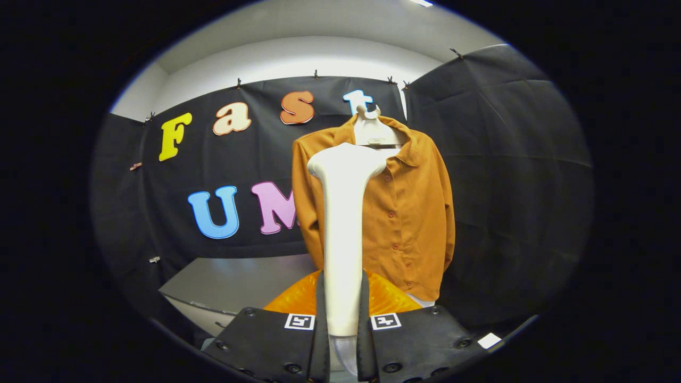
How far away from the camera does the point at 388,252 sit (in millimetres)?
419

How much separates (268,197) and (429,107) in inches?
46.66

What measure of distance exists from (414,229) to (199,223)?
41.21 inches

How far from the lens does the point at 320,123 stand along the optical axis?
36.39 inches

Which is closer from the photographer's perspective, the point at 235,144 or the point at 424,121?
the point at 235,144

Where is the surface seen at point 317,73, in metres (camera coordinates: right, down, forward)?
(-0.182, -0.998, 0.891)

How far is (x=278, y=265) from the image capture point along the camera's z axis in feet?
1.570

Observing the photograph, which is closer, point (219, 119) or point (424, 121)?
point (219, 119)

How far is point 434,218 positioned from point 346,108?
0.918 m

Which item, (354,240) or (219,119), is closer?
(354,240)

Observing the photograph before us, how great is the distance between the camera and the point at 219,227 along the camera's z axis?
0.775 metres

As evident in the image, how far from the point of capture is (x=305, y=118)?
89.3 centimetres

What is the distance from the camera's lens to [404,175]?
16.74 inches

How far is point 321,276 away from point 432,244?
1.442 ft

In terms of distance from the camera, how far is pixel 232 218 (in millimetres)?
800

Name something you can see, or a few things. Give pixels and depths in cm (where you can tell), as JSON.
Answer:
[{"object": "orange-brown shirt", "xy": [409, 212], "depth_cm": 42.9}, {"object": "white garment steamer", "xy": [343, 233], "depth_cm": 12.6}, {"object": "black cloth wall", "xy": [506, 159]}, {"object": "pale hanger", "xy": [372, 133]}]

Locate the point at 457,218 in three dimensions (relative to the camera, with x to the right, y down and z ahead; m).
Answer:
(0.621, 0.124, 0.802)

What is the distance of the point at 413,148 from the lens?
0.420m
